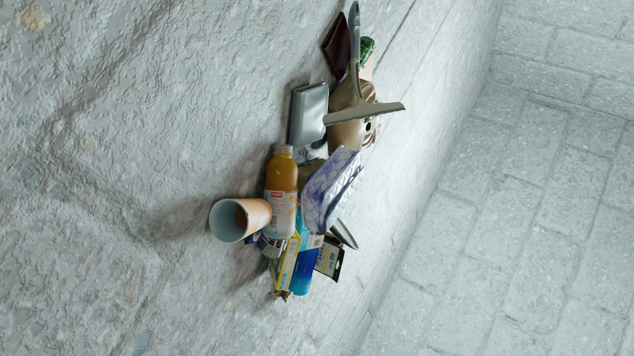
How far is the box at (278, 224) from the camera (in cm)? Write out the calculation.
Opposite edges: (282, 191), (273, 258)
True size: about 14.9 cm
Size in pixels = sqrt((282 - 273)^2 + (258 - 191)^2) = 68 px
Focal length: about 450 px
Depth = focal length * true size / size in pixels = 450 * 14.9 / 68 = 98.6 cm
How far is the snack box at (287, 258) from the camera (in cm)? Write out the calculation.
Opposite edges: (295, 230), (279, 290)
True size: about 14.7 cm
Size in pixels = sqrt((295 - 279)^2 + (290 - 230)^2) = 62 px
Depth = focal length * true size / size in pixels = 450 * 14.7 / 62 = 106.7 cm
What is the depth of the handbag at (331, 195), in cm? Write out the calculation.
Opposite edges: (360, 151), (309, 231)
True size: about 21.5 cm
Size in pixels = sqrt((360 - 309)^2 + (231 - 151)^2) = 95 px
Depth = focal length * true size / size in pixels = 450 * 21.5 / 95 = 101.8 cm
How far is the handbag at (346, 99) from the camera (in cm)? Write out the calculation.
Opposite edges: (350, 75), (350, 149)
True size: about 17.8 cm
Size in pixels = 149 - 75 = 74 px
Depth = focal length * true size / size in pixels = 450 * 17.8 / 74 = 108.2 cm
